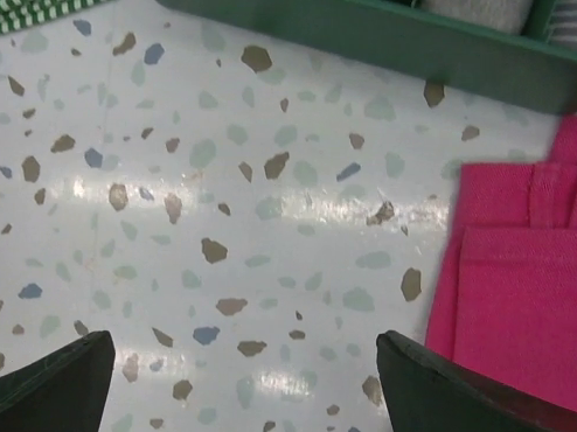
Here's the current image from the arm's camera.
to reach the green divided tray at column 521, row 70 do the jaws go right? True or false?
true
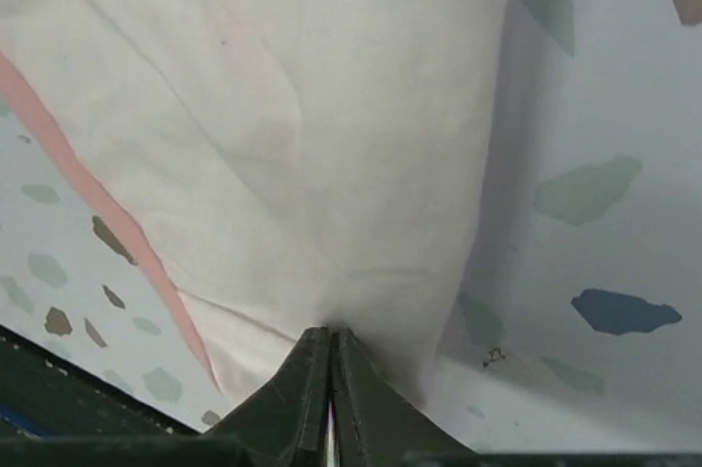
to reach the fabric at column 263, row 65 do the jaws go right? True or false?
false
